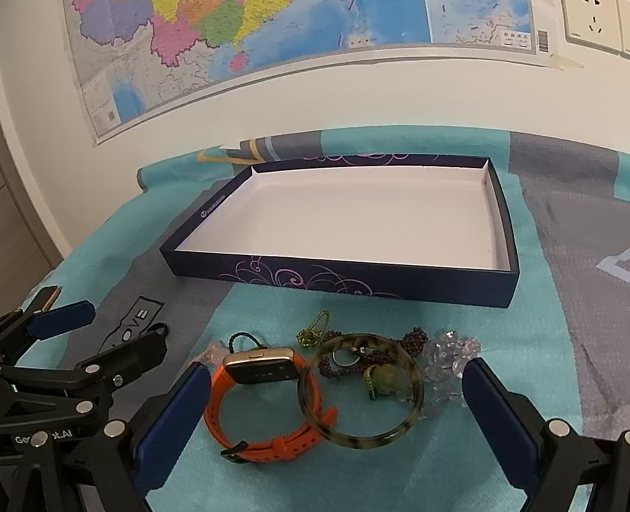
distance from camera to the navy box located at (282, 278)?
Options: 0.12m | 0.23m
0.23m
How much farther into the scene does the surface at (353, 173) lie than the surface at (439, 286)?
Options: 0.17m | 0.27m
0.17m
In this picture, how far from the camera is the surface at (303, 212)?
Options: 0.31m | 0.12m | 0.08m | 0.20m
0.31m
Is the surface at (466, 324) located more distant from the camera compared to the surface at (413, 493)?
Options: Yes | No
Yes
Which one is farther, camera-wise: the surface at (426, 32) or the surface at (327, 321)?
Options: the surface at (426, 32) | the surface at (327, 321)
the surface at (426, 32)
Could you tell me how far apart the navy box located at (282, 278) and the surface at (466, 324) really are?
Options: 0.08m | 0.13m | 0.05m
0.13m
